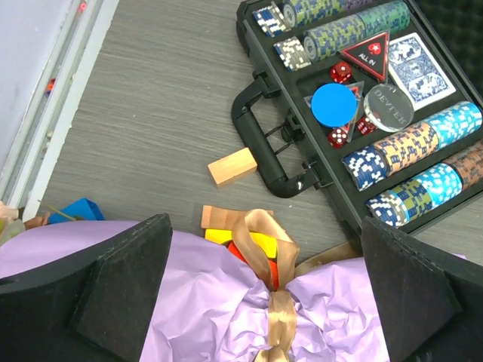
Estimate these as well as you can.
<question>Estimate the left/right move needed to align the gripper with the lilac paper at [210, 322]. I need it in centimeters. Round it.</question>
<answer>5 cm left</answer>
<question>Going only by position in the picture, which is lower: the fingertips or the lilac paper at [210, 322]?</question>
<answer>the lilac paper at [210, 322]</answer>
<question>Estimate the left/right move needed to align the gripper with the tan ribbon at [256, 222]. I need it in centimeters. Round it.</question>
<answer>1 cm left</answer>
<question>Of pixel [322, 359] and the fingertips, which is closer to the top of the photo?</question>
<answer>the fingertips</answer>
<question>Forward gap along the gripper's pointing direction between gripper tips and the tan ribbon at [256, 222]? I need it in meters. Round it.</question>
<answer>0.11 m</answer>
